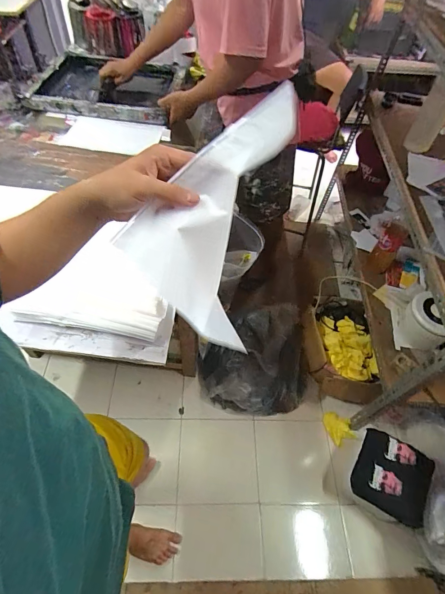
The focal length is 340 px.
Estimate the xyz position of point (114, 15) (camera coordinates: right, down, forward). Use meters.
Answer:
(-0.444, -1.150, 1.373)

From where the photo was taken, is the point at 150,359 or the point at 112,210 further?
the point at 150,359

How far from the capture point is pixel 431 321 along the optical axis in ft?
3.50

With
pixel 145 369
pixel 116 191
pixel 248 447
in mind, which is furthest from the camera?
pixel 145 369

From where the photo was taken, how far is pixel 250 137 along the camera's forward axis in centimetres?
35.9

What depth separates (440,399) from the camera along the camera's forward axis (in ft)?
3.44

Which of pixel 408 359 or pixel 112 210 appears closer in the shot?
pixel 112 210

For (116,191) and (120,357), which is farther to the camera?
(120,357)

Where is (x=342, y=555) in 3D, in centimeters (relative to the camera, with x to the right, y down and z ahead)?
(40.3, 86.5, 112.1)

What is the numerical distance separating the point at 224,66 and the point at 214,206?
0.87 metres

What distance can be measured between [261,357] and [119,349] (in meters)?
0.86

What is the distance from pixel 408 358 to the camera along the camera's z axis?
1.08m

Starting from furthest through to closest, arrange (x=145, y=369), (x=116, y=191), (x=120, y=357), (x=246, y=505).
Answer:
(x=145, y=369) > (x=246, y=505) > (x=120, y=357) > (x=116, y=191)

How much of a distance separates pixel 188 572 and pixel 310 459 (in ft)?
1.79

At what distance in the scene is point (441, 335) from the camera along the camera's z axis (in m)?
1.05

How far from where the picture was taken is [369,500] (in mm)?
1097

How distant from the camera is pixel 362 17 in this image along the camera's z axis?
1.86 metres

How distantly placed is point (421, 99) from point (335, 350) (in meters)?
1.01

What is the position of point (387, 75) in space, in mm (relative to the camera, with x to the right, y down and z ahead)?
(1125, -1506, 2285)

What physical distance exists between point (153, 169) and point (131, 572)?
1247mm

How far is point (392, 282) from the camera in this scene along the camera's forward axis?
1.33 meters

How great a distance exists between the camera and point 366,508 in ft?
3.80

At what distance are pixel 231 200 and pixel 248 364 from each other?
3.730 ft
